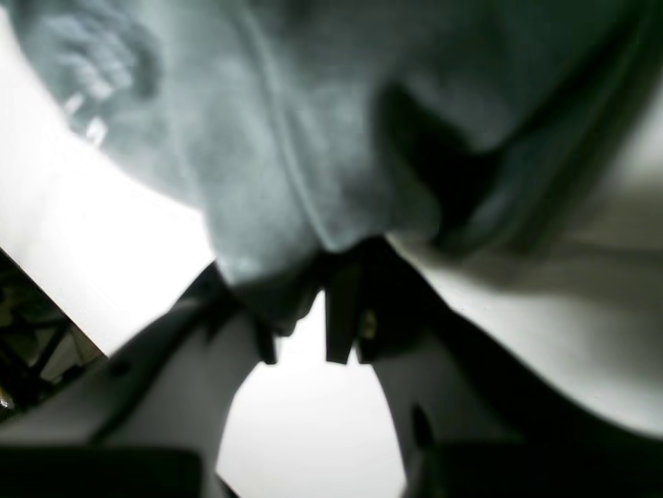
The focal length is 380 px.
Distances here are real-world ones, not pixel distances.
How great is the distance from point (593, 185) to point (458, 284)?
4.6 centimetres

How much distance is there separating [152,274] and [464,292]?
0.248 meters

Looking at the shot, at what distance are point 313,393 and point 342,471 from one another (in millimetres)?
77

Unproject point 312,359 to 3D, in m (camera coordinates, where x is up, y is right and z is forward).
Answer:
(-0.061, -0.011, 0.205)

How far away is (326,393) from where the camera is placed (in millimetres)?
215

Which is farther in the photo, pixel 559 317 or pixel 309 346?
pixel 309 346

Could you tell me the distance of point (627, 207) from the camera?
8.8 cm

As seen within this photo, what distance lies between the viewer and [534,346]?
117 mm

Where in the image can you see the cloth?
[293, 137]

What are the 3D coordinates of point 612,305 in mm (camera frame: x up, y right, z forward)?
(-15, 74, 101)

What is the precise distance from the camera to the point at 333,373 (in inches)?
7.86

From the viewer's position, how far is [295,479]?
1.088 ft

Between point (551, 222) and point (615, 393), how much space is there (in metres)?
0.060

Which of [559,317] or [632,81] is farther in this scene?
[559,317]

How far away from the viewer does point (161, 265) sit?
270mm

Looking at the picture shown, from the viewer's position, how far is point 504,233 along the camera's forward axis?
103mm

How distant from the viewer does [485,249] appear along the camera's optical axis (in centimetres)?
10.9

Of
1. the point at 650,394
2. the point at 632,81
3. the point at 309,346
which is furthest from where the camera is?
the point at 309,346
